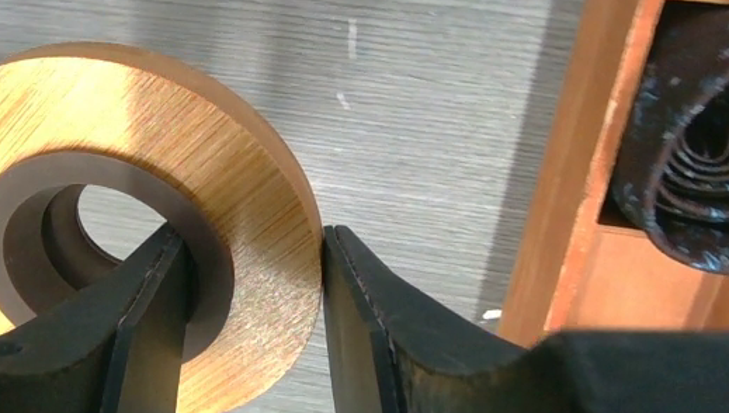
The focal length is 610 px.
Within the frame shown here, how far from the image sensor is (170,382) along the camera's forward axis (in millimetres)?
109

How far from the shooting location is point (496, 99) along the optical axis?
0.867ft

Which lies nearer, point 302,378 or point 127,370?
point 127,370

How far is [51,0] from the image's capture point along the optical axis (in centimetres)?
24.1

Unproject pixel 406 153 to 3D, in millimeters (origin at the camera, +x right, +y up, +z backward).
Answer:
(17, 23, -272)

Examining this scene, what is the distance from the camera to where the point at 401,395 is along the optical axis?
0.069m

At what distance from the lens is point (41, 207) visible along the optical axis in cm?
13.2

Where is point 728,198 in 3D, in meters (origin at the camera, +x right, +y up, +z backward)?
(0.128, 0.004, -0.239)

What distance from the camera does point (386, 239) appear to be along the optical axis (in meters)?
0.287

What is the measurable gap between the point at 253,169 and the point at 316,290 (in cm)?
3.2

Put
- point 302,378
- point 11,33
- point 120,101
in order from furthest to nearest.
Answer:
point 302,378
point 11,33
point 120,101

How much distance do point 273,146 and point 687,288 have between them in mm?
240

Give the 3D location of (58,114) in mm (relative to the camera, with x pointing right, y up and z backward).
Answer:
(-61, 18, -112)

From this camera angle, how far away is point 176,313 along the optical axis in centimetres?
11.4

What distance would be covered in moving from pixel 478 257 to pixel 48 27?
0.220m

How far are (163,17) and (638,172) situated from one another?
189 mm

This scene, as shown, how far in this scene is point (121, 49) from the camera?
11.4cm

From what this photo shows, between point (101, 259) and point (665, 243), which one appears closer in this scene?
point (101, 259)

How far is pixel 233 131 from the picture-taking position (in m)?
0.115

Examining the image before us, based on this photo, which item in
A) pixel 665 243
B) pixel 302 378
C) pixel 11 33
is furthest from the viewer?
pixel 302 378

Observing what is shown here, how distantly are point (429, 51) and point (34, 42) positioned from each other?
173 millimetres

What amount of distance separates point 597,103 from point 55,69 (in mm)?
184

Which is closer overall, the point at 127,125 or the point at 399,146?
the point at 127,125
